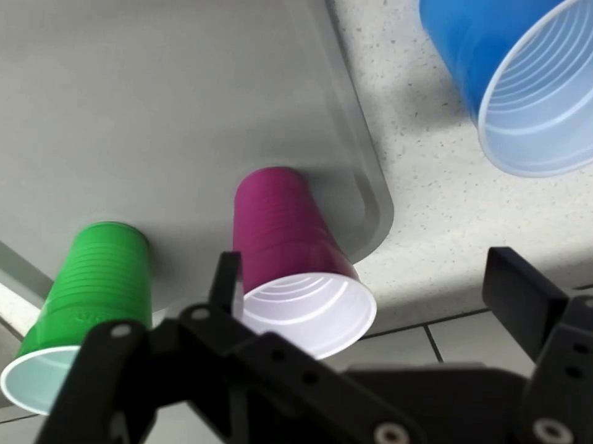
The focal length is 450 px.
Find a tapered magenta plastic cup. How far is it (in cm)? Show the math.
Location: (309, 301)
Edges: (237, 189), (334, 353)
Size in pixels = √((334 − 237)² + (353 − 189)²) = 191 px
Actual size ≈ 13.4 cm
Distance from the camera = focal length × actual size / size in pixels = 450 × 13.4 / 191 = 31.6 cm
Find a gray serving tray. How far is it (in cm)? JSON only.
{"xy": [81, 111], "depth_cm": 28.4}
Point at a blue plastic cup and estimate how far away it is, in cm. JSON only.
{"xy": [559, 63], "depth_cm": 23.8}
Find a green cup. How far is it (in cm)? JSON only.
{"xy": [100, 291], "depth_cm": 28.8}
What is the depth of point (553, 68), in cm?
24.1
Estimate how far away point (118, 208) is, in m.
0.340
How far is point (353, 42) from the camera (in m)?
0.282
